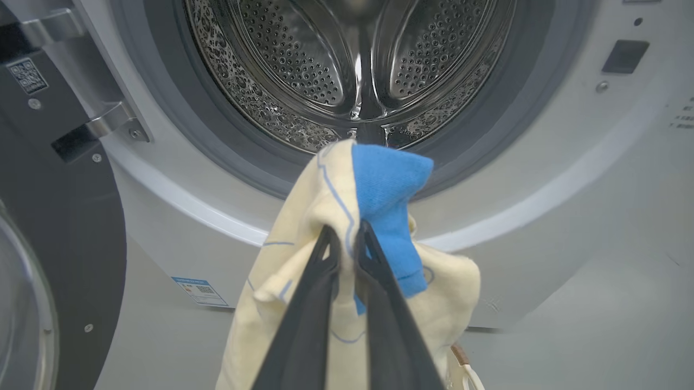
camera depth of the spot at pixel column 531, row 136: 22.6 cm
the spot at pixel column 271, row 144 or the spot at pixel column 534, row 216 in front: the spot at pixel column 534, row 216
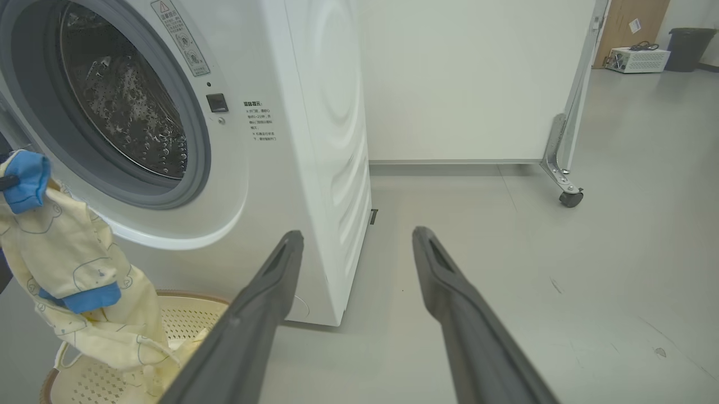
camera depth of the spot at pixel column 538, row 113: 86.5 cm
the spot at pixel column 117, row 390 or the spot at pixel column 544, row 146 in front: the spot at pixel column 117, row 390
